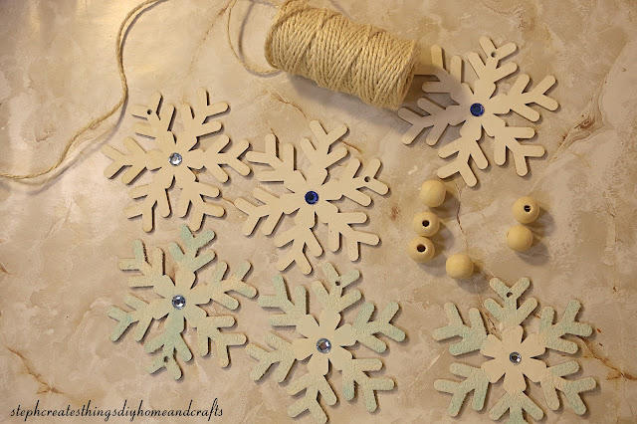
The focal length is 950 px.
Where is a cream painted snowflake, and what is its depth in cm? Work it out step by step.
Pixel: (480, 110)
Edge pixels: (404, 134), (553, 83)
Size in the image = sqrt((553 - 404)^2 + (134 - 83)^2) = 157 px
Physical size: about 9.6 cm
Distance = focal length * physical size / size in the image = 950 * 9.6 / 157 = 58.1 cm
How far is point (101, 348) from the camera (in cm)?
60.0
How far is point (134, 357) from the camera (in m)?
0.595
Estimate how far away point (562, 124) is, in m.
0.568
